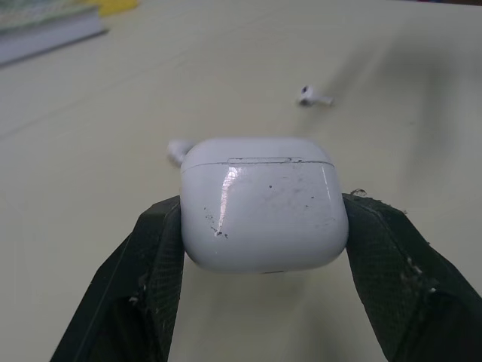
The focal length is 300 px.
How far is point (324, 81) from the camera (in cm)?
28.2
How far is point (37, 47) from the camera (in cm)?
35.8
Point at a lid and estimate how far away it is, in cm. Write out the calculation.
Location: (230, 151)
Edge pixels: (186, 155), (321, 148)
Size in the image = √((321 - 186)² + (155 - 148)²) = 135 px
Actual size ≈ 4.5 cm
Depth = focal length · actual size / size in the image = 300 · 4.5 / 135 = 10.0 cm
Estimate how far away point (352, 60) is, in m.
0.32
